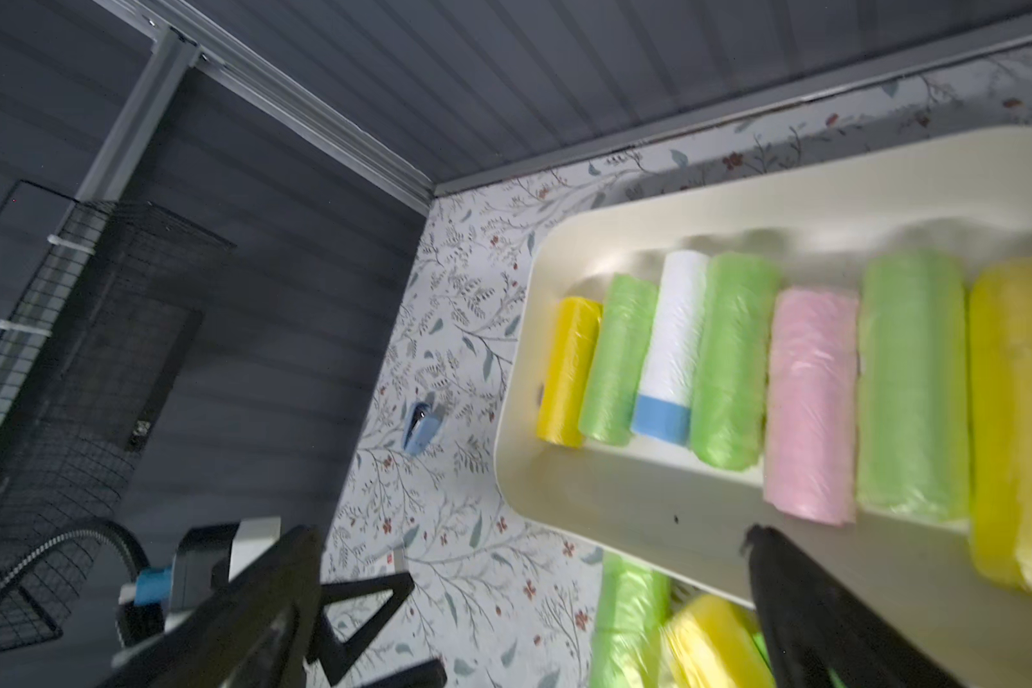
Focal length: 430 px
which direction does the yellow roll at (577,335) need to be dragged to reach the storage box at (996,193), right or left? Right.
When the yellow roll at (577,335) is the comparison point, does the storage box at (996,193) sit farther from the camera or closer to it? Closer.
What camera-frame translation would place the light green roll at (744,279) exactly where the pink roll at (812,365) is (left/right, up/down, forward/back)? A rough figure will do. 3cm right, 5cm down and 4cm back.
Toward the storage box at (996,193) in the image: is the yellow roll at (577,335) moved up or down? Up.
